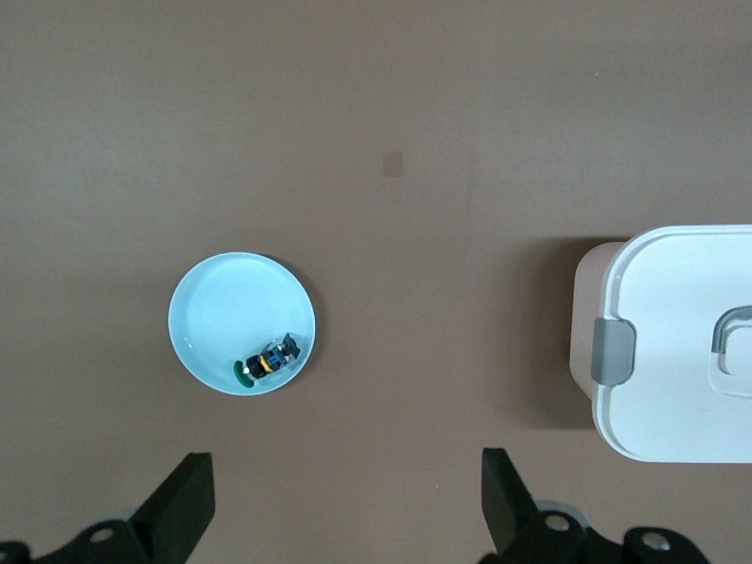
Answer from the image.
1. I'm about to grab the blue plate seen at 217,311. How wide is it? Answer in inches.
7
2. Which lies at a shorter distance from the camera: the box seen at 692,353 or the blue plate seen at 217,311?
box
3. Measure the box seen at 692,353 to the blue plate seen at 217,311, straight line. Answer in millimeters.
527
